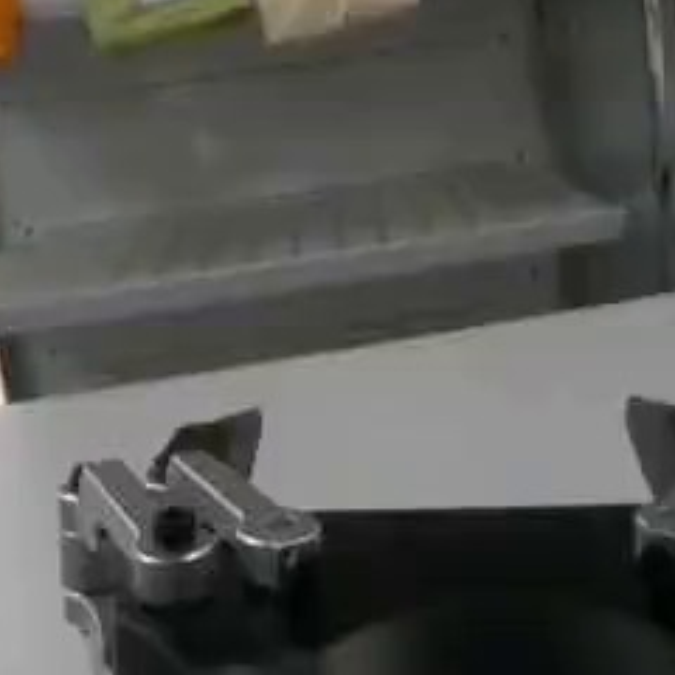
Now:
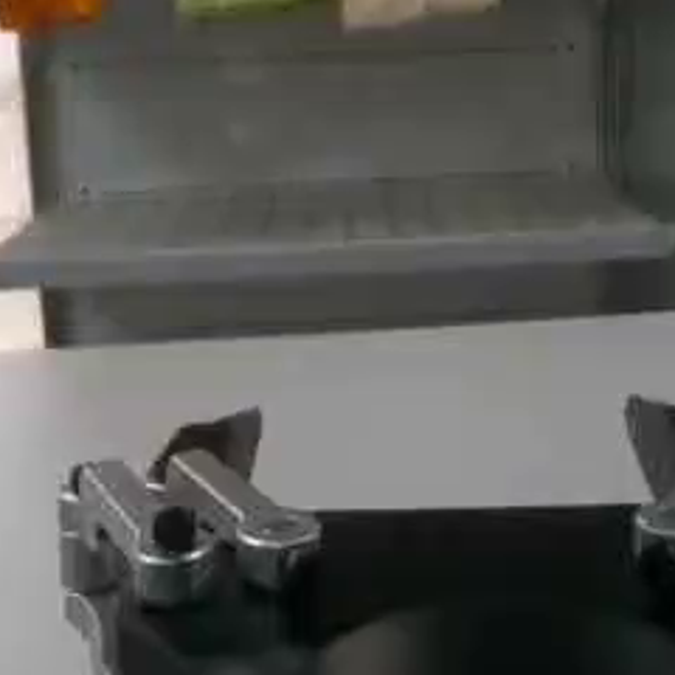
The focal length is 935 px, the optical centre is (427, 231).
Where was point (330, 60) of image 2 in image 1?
[262, 75]
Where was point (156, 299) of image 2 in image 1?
[112, 333]
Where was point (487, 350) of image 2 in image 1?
[420, 368]
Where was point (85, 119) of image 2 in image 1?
[21, 158]
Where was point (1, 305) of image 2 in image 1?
out of view
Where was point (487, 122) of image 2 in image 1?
[429, 120]
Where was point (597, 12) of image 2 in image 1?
out of view
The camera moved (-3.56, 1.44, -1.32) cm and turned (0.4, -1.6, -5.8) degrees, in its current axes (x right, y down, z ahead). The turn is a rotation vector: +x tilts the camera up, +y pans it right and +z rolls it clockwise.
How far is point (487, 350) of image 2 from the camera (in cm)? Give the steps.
In image 1: (420, 368)
Lens distortion: small
Corrected for the turn = (420, 368) rotated by (-0.4, 1.6, 5.8) degrees = (432, 375)
Parallax in x = 432 - 487 = -55 px
Pixels from centre = 432 - 427 = 5 px
Depth = (focal length * move right - pixels from centre * move ahead) / parallax = (935 * (-3.56) - 5 * (-1.32)) / (-55) = (-3328.6 - (-6.6)) / (-55) = -3322 / (-55) = 60.4 cm
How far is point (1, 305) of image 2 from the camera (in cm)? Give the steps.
In image 1: out of view, so can't triangulate
Depth: about 170.9 cm
